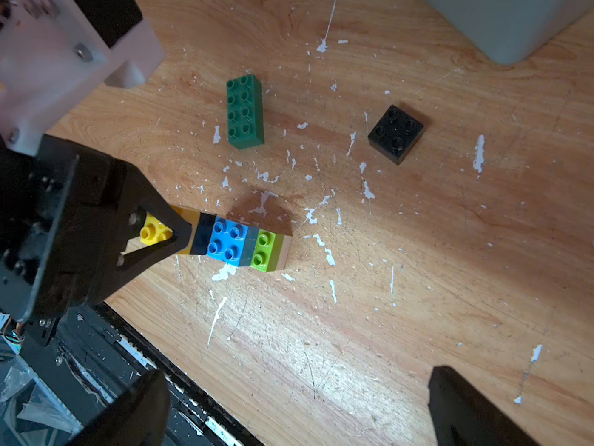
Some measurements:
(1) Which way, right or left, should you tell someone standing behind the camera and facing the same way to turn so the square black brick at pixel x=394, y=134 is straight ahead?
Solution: right
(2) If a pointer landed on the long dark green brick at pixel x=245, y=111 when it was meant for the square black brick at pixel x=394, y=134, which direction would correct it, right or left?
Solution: right
